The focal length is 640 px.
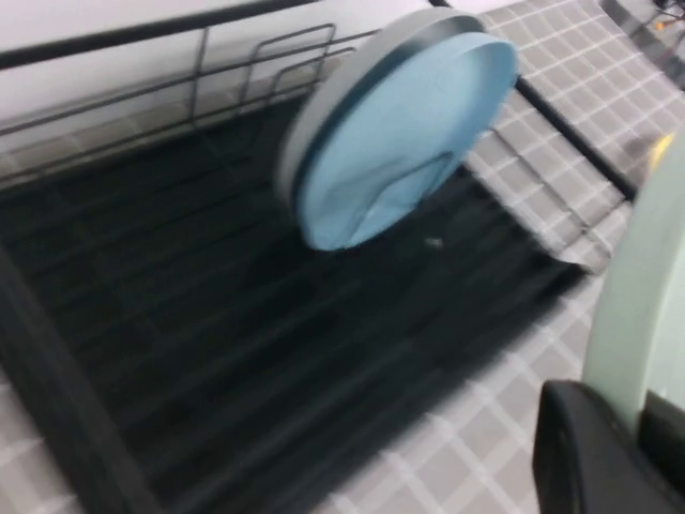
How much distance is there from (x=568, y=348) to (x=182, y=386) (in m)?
0.334

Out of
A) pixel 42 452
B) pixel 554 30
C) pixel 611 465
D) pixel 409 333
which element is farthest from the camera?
pixel 554 30

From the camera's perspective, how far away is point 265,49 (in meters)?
0.579

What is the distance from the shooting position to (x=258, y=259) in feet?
1.634

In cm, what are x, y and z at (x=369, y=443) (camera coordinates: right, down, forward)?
(2.2, 12.3, 44.5)

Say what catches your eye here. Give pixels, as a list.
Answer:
- light blue plate [396, 161]

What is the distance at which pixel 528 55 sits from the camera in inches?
31.92

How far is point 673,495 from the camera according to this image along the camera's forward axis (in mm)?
75

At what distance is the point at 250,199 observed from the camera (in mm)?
530

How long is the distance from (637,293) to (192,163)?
0.472 meters

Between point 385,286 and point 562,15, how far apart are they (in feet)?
1.934

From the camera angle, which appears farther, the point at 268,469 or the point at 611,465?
the point at 268,469

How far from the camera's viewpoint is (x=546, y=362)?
0.549m

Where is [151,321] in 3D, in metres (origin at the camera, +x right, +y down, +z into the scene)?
(-0.127, 0.038, 0.442)

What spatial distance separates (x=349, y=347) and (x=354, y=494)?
0.106m

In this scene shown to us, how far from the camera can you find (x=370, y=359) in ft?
1.590

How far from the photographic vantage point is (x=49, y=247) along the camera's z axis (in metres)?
0.446

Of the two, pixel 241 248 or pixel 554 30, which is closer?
pixel 241 248
